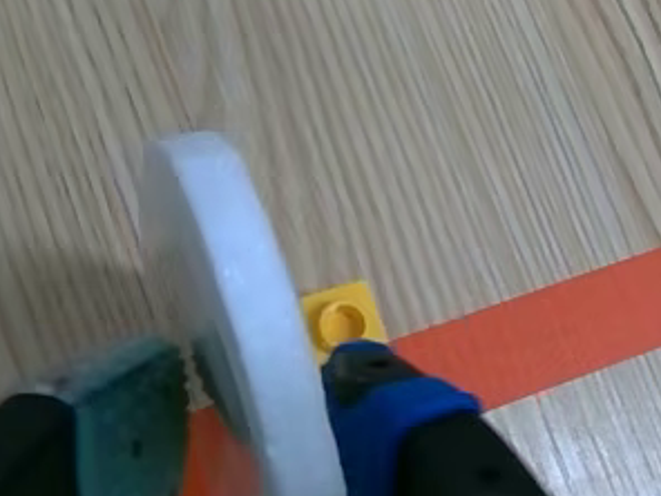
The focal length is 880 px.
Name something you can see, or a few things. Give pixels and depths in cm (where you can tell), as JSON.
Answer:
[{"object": "small yellow block", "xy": [340, 309]}, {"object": "leaf plaque", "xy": [222, 266], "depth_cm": 9.3}]

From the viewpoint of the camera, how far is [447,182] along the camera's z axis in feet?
0.64

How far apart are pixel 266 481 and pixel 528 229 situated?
11.8cm

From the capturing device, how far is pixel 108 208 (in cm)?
18.4

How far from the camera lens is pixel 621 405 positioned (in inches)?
7.29

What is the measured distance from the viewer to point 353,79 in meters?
0.20

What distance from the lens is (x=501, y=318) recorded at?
187 millimetres

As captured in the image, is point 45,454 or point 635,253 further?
point 635,253

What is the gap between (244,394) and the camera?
0.09 meters

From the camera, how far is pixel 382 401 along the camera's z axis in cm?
10.1

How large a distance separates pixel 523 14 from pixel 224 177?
13.4 centimetres

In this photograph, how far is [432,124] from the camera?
198 mm

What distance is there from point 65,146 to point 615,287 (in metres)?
0.12

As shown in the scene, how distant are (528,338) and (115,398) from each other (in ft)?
0.35

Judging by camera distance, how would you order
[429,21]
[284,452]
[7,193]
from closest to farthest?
[284,452]
[7,193]
[429,21]

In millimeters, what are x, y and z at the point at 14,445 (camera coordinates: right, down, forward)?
(-34, 21, 91)

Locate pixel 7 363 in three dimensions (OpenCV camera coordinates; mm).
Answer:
(-64, 23, 173)

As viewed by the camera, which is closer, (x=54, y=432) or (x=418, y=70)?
(x=54, y=432)
